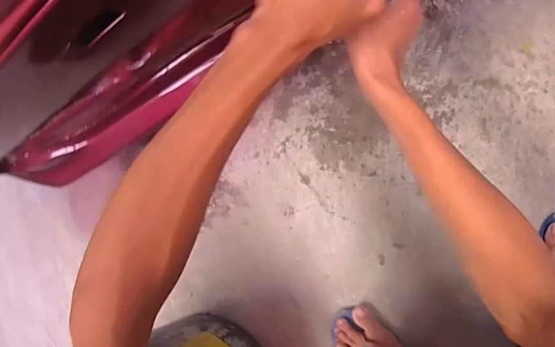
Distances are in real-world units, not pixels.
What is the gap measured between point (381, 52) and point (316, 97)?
33.0cm

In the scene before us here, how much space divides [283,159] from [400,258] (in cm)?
26.4

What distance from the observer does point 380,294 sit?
624 millimetres

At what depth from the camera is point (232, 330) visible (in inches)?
27.07

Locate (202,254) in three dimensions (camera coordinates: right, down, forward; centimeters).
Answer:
(-15.4, 15.8, 75.6)

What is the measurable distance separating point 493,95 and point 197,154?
0.504 meters

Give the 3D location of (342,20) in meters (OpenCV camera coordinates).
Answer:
(0.043, -0.113, 0.270)

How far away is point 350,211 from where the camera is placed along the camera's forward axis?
0.643 metres

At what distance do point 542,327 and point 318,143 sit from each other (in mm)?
485

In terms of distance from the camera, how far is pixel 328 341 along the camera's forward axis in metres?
0.667

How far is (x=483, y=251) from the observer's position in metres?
0.293

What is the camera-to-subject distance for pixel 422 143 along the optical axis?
32.7cm

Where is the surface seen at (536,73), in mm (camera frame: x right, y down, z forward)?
(418, -172, 524)

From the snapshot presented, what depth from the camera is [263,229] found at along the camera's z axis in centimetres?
70.6

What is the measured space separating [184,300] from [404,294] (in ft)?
1.478

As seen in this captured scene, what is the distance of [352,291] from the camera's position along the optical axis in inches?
25.19

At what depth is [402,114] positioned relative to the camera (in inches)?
13.13
